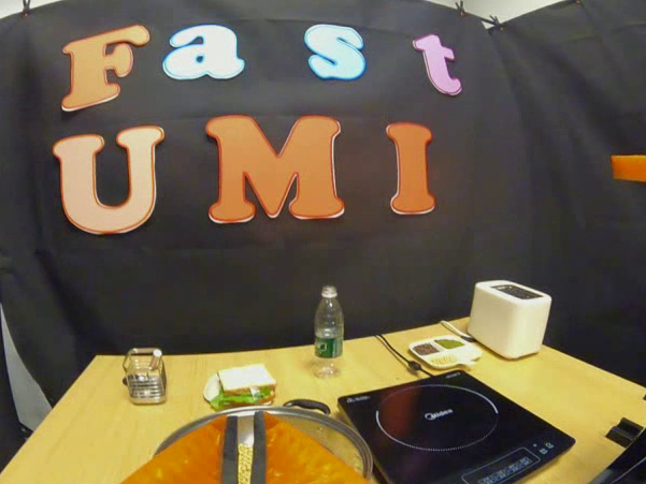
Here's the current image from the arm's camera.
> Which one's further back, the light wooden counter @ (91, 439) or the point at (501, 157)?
point at (501, 157)
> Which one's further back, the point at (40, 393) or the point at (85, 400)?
point at (40, 393)
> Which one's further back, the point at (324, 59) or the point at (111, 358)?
point at (324, 59)
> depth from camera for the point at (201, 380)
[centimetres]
62.7
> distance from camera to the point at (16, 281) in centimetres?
63.3
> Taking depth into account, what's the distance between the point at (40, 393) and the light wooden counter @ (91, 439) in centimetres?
61.8
